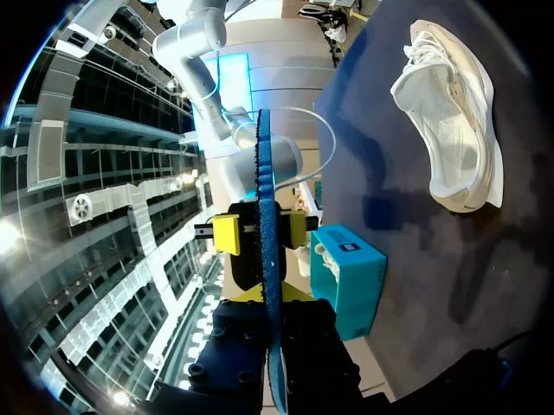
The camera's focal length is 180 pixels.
Find the real distance, not the image one, between the spot at x=162, y=226 and the spot at x=293, y=67. Tell me briefly.
Approximately 6.32 m.
Find the real distance, not the image one, between the spot at x=232, y=67 and the spot at x=150, y=148. Tell me briefly.
Approximately 5.48 m.
Find the real distance, not the image one, between the spot at x=298, y=271 and the spot at x=165, y=245. Tell me briefly.
Approximately 4.74 m.
More than 6 m between the camera and the spot at x=298, y=271? Yes or no?
no
